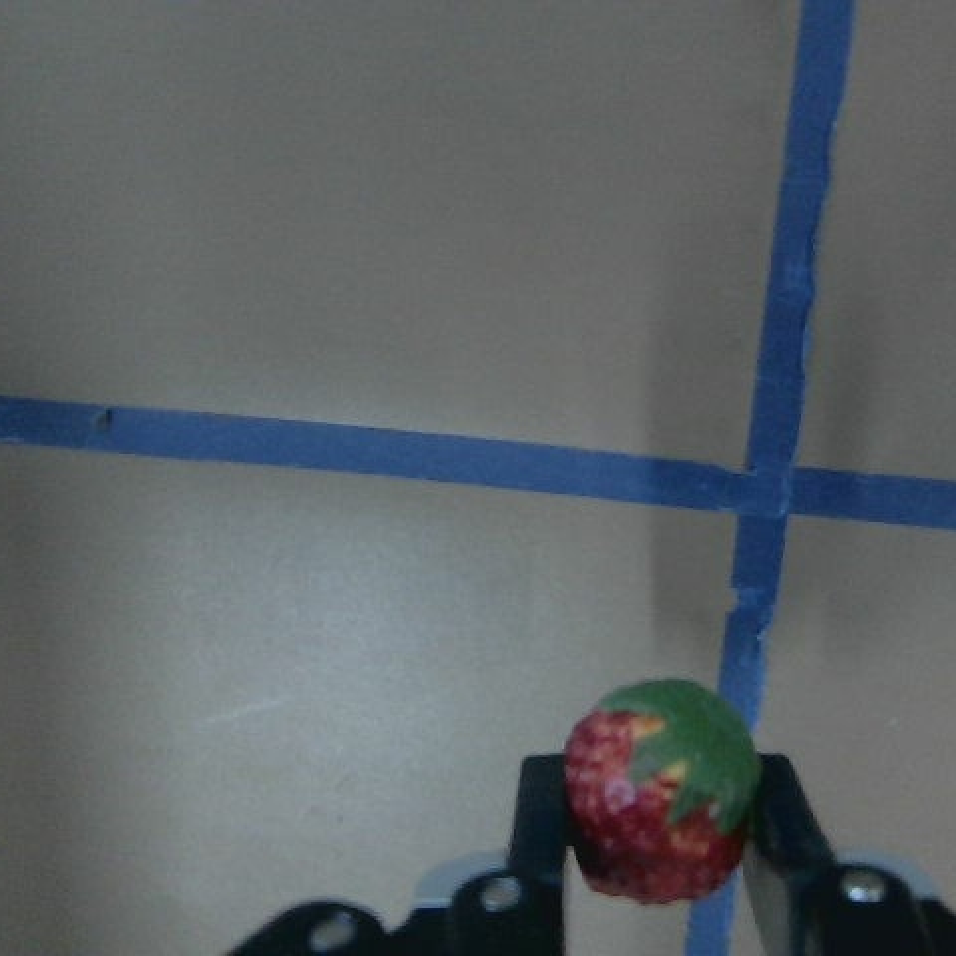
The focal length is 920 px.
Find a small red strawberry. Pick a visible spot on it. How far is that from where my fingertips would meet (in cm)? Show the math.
Where the fingertips would meet: at (654, 814), depth ≈ 16.0 cm
Small red strawberry: at (658, 761), depth ≈ 12.9 cm
Forward = object depth - fingertip depth = 12.9 - 16.0 = -3.1 cm
Right of the fingertips ≈ -0.2 cm
Down from the fingertips ≈ -1.8 cm
Straight-line distance = sqrt(forward^2 + right^2 + down^2) = sqrt((-3.1)^2 + (-0.2)^2 + (-1.8)^2) = 3.6 cm
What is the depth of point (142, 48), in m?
0.180
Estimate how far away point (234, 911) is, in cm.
20.9
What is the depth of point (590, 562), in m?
0.191
